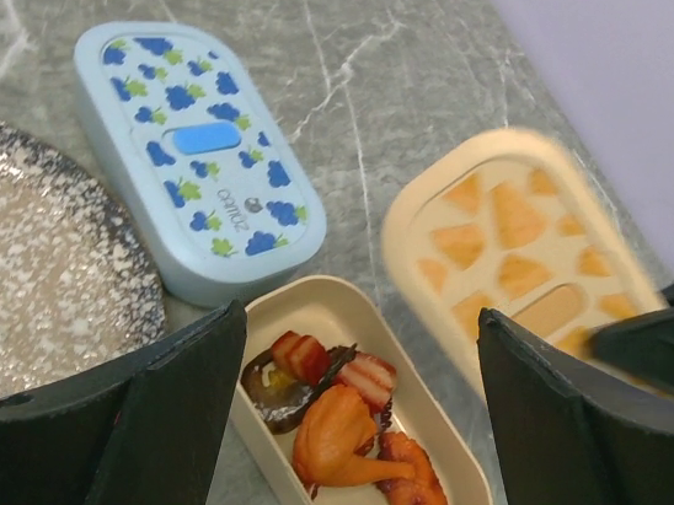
gripper pushed 9.8 cm where it points... still short of the lid at (502, 229)?
A. No
B. Yes
A. No
What's the sideways correction so the jaws line up with the plate at (74, 281)?
A. left 15.8 cm
B. right 15.8 cm
A. left 15.8 cm
Tell me how much farther the gripper must advance to line up with the plate at (74, 281).
A. 6.9 cm
B. 4.0 cm
A. 6.9 cm
Is the target, the food at (418, 501), left or right of where the fingers are?
A. right
B. left
A. right
Measure the sideways offset of the lid at (502, 229) from the jaws.
A. left 6.2 cm
B. right 6.2 cm
B. right 6.2 cm
